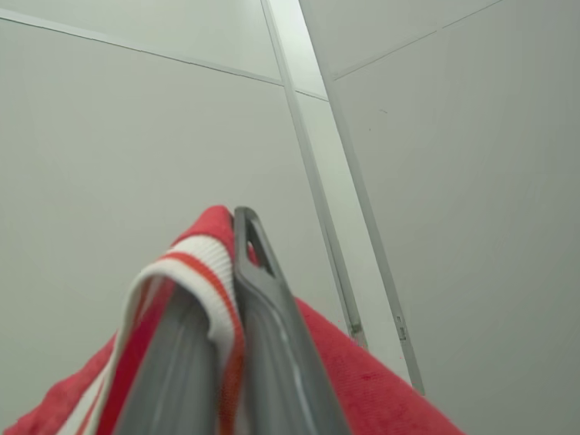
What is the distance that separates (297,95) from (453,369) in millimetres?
884

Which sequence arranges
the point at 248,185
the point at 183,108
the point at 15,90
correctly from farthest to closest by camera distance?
the point at 248,185 > the point at 183,108 > the point at 15,90

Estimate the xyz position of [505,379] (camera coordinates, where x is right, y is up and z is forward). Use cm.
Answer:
(54.5, -41.4, 104.4)

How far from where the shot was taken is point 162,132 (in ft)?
2.352

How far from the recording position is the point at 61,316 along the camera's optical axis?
505 millimetres

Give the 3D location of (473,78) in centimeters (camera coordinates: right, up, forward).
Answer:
(45.5, 34.7, 98.0)

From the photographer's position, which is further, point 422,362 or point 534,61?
point 422,362

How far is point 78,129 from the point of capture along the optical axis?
0.575 m

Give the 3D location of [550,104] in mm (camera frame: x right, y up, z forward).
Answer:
(591, 260, 912)

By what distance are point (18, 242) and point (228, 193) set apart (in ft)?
1.440

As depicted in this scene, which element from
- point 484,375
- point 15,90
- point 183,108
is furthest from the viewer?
point 484,375

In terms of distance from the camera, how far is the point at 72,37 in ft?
1.957

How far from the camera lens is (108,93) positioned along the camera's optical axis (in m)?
0.634

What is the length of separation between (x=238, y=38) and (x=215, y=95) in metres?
0.226

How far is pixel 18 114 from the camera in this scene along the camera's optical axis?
0.500m

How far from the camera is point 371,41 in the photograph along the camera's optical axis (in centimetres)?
108.9

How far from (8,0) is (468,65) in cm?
100.7

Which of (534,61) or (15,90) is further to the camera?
(534,61)

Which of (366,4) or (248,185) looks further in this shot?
(366,4)

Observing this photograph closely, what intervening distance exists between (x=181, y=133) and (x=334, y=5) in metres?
0.698

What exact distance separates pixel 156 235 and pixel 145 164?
135 millimetres

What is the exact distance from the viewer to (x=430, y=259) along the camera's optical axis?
1.095 meters

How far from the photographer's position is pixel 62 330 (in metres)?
0.503
